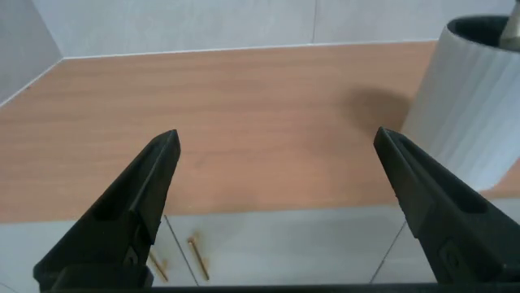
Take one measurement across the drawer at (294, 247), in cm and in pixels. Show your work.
True size: about 38.8 cm
Edge pixels: (184, 253), (391, 243)
Apparent size = sqrt((391 - 184)^2 + (253 - 243)^2) = 207 px
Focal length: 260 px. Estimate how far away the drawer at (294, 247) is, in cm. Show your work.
Depth = focal length * true size / apparent size = 260 * 38.8 / 207 = 48.7 cm
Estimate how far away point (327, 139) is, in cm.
47.2
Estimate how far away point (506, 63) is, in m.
0.27
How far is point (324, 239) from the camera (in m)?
0.46
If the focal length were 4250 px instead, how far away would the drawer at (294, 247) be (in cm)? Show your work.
Depth = focal length * true size / apparent size = 4250 * 38.8 / 207 = 796.6 cm
